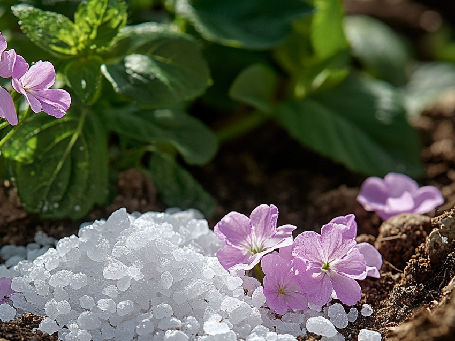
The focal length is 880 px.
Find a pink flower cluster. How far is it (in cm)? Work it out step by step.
Location: (297, 259)
Opposite edges: (215, 232), (377, 277)
Span in the image = √((377 - 215)² + (277 - 232)²) = 168 px
True span ≈ 4.6 cm
Depth = focal length × true span / span in the image = 880 × 4.6 / 168 = 24.1 cm
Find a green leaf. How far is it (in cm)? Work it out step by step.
Location: (356, 127)
Opposite edges: (280, 104), (419, 148)
Span in the image = √((419 - 280)² + (148 - 104)²) = 146 px
True span ≈ 5.7 cm
Depth = focal length × true span / span in the image = 880 × 5.7 / 146 = 34.4 cm
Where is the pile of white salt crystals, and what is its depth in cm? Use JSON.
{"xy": [159, 297], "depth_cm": 24.0}
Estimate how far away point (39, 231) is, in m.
0.28
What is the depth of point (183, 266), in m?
0.24
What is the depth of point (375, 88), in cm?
35.9
